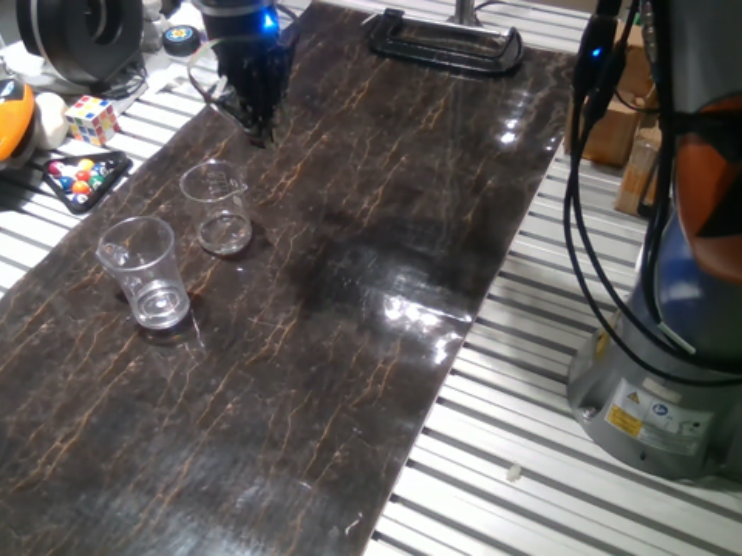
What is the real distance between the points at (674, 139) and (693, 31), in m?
0.074
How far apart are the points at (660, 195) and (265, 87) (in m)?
0.441
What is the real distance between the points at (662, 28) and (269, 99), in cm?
43.8
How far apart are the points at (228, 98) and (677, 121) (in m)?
0.448
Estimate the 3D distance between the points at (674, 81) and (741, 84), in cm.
4.7
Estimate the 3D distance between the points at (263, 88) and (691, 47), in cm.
46.2
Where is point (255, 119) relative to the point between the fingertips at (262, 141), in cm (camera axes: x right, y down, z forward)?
-0.1, -1.6, -4.6
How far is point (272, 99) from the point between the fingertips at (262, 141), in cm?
5.6
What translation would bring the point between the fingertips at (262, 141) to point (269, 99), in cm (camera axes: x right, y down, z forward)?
1.4, -4.0, -3.9
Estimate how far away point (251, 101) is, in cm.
77.7
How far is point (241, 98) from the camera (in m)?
0.785
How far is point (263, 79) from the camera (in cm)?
78.4
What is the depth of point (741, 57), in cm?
45.4
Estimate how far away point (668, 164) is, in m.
0.519
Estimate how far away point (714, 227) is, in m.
0.498
